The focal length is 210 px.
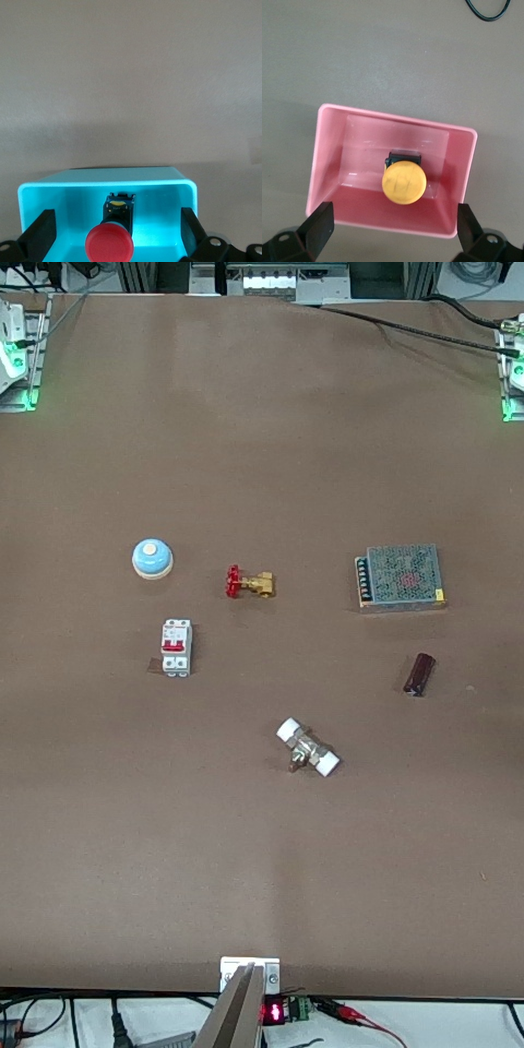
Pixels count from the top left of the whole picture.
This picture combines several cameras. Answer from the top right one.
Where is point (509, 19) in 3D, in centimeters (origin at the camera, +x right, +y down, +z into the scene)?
(14.1, -13.5, 24.2)

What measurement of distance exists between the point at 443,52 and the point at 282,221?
28.8 cm

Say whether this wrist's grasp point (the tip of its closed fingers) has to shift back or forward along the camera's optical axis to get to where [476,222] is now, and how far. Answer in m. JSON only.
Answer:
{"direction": "back", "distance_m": 0.048}

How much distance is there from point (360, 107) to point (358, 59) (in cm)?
5.7

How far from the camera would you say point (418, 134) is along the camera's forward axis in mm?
258

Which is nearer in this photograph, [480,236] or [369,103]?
[480,236]

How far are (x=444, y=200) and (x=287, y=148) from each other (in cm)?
19.9

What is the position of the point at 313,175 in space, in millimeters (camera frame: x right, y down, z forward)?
(-71, 40, 196)

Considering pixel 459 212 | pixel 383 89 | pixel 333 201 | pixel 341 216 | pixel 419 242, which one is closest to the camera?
pixel 459 212

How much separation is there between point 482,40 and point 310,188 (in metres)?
0.248

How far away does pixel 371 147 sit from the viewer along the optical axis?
0.262m

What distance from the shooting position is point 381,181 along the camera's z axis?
10.52 inches

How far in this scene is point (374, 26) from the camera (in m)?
0.248

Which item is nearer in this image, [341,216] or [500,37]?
[341,216]

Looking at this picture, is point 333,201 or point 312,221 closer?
point 312,221

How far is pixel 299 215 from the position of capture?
27.5cm

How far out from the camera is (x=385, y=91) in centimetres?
25.5

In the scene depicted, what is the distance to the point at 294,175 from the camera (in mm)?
270

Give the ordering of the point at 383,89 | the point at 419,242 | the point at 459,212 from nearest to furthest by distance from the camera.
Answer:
the point at 459,212 → the point at 383,89 → the point at 419,242

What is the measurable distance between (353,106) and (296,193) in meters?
0.131

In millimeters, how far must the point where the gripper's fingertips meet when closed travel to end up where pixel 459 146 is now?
98

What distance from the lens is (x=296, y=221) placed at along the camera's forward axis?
0.904ft

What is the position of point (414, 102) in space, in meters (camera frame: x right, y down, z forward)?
(0.026, -0.035, 0.255)

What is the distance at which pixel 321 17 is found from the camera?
0.249m

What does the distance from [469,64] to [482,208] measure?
186 mm

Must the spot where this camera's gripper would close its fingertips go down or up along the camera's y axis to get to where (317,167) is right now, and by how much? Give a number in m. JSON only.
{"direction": "up", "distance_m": 0.026}

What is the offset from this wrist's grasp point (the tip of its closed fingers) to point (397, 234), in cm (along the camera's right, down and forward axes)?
(0.2, 7.5, 11.1)
